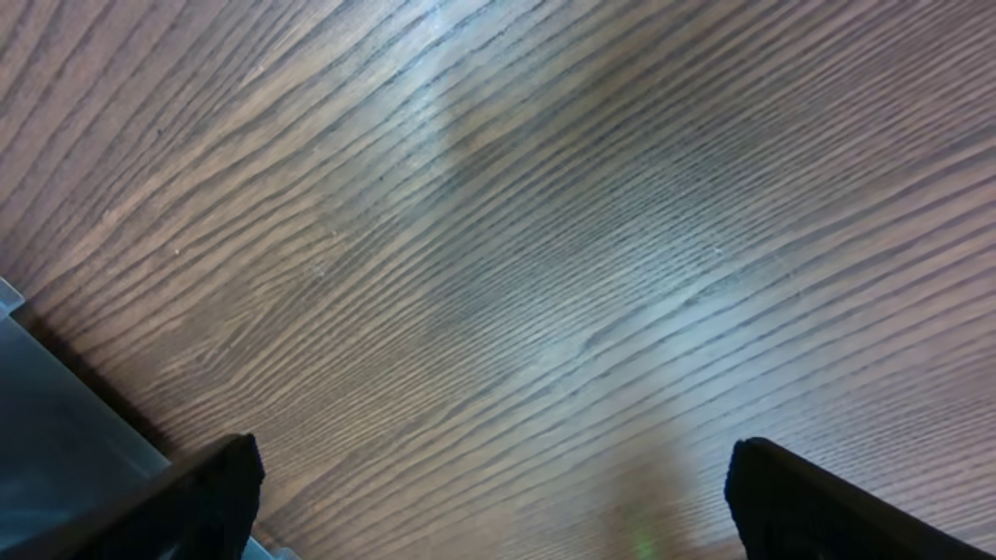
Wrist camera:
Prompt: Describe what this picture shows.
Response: Two dark gripper fingers reach in from the bottom over a mostly bare wood-grain surface, with part of a bluish-grey object at the lower left.

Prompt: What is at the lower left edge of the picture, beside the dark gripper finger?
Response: It is part of a bluish-grey, smooth object with a pale rim, possibly a plastic container or tray.

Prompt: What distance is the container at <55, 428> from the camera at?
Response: Approximately 25.6 cm

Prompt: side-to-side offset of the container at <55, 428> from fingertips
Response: Left: 22.5 cm

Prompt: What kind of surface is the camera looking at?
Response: It is a brown surface with a dark, streaky wood grain.

